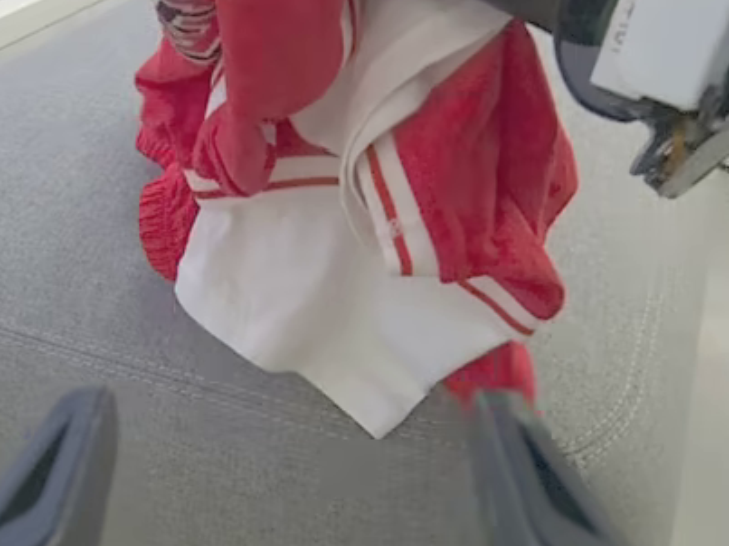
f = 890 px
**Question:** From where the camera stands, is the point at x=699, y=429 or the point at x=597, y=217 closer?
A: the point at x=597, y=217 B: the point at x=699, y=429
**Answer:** A

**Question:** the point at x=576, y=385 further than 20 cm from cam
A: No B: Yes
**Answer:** B

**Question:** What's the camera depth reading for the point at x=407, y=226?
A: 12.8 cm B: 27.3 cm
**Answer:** B

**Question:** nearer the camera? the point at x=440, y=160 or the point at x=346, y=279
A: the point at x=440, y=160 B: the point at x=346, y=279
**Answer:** A

